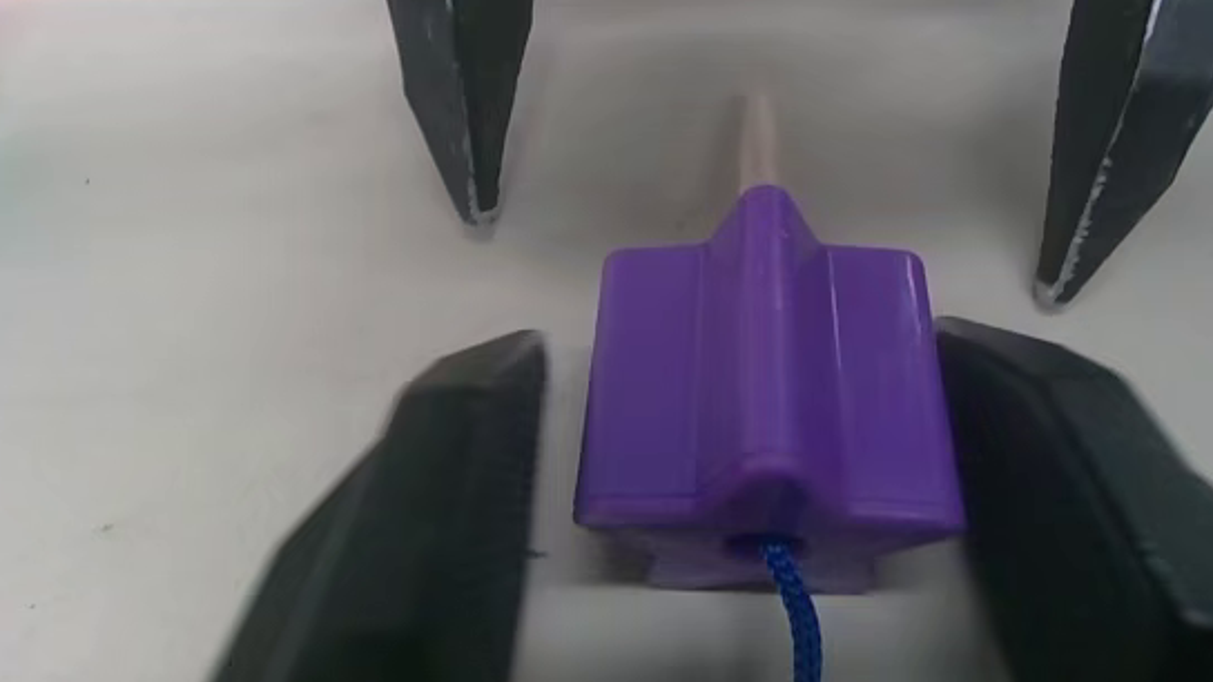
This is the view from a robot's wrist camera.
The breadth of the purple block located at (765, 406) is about 1.3in.
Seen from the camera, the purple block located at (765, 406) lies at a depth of 2.7in.
